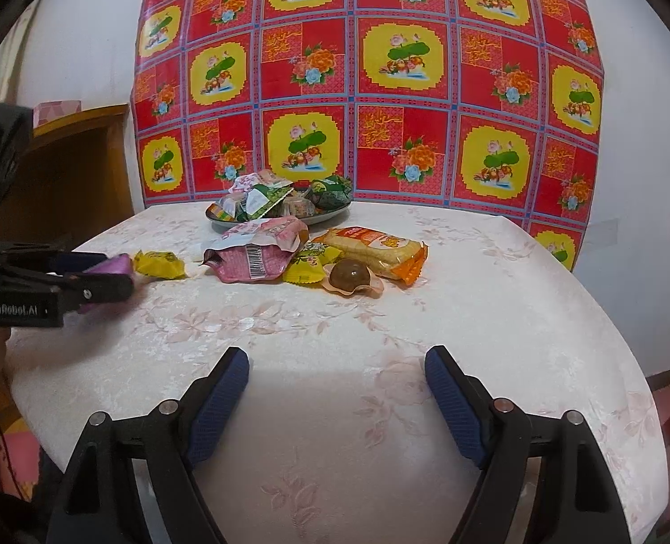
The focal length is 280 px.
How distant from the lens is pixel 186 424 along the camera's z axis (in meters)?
0.06

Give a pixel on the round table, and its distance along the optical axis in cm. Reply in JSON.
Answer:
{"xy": [471, 317], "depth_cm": 14.9}

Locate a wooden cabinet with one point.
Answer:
(70,169)

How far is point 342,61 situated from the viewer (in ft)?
1.02

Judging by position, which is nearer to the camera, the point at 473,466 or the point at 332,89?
the point at 473,466

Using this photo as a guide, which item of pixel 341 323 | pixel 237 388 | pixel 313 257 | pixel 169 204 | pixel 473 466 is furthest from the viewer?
pixel 169 204

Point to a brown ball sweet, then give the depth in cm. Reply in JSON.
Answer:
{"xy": [349, 275], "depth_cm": 17.7}

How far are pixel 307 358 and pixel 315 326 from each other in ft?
0.08

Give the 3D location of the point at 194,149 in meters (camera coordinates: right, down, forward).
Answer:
(-0.252, -0.219, 0.411)

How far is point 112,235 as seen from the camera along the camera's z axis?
1.011ft

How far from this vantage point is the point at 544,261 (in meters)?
0.19

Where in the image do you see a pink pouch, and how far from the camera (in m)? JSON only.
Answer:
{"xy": [254, 258], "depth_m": 0.178}

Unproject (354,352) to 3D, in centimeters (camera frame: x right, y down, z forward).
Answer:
(1.0, 4.0, 13.1)

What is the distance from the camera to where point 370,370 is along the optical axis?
121 millimetres

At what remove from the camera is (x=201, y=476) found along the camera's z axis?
0.07 m

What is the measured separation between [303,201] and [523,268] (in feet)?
0.74

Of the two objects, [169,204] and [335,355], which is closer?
[335,355]

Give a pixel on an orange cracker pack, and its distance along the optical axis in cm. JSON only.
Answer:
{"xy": [374, 249], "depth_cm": 19.0}

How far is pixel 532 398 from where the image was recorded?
91mm

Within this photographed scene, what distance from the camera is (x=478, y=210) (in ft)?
1.24

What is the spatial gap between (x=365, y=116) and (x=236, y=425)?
390 millimetres

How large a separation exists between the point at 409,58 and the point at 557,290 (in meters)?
0.35
